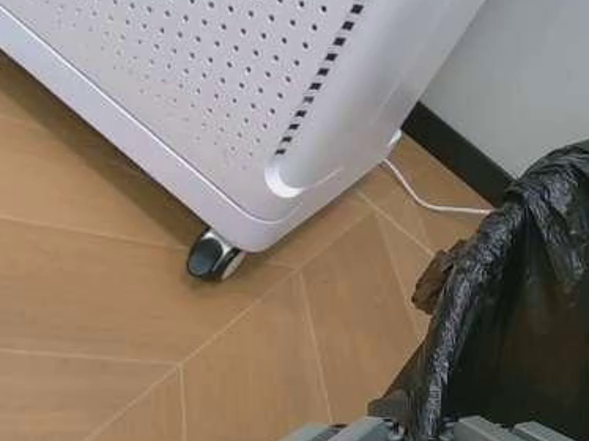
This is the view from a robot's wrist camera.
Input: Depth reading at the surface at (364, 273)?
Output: Approx. 74.9 centimeters.
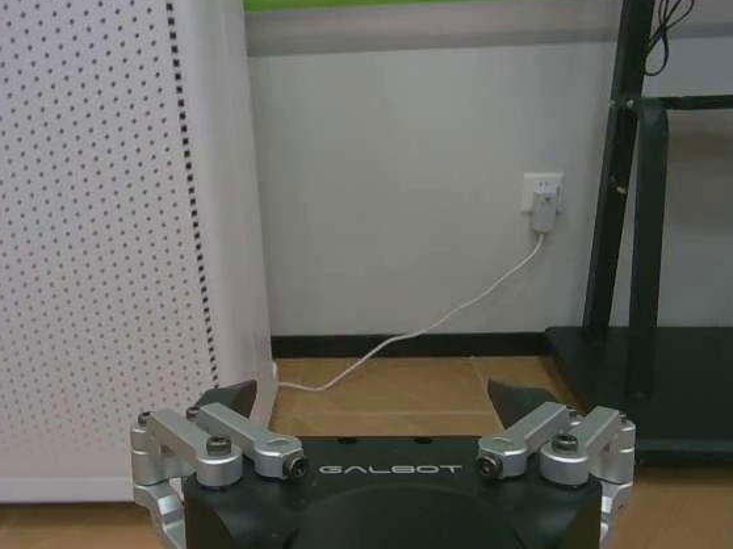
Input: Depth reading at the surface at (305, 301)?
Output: Approx. 121.8 centimeters.
